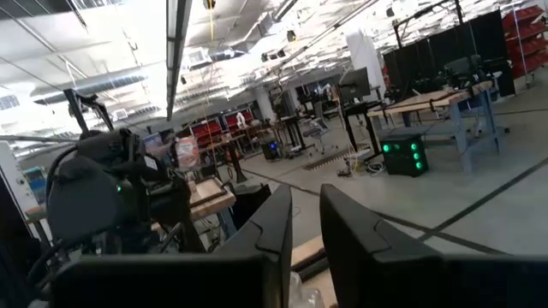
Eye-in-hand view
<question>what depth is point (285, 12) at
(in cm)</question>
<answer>440cm</answer>
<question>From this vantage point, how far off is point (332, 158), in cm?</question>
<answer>489cm</answer>
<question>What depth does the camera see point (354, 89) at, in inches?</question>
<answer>145in</answer>
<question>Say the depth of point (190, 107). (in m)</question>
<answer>5.09m</answer>
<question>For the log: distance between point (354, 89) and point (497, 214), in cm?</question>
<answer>216cm</answer>
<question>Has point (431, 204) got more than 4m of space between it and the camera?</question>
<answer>no</answer>
